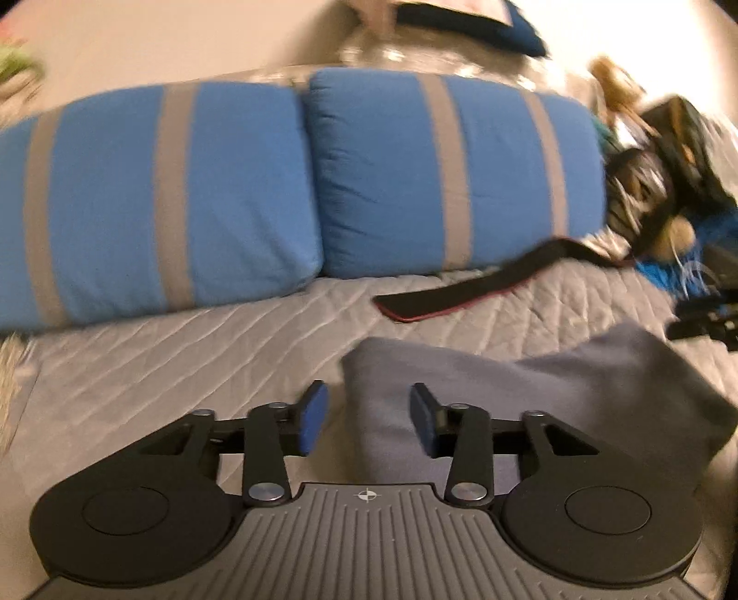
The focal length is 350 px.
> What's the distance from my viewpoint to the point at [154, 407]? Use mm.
around 313 millimetres
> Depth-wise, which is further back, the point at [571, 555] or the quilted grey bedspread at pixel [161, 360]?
the quilted grey bedspread at pixel [161, 360]
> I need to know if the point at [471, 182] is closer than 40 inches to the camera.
yes
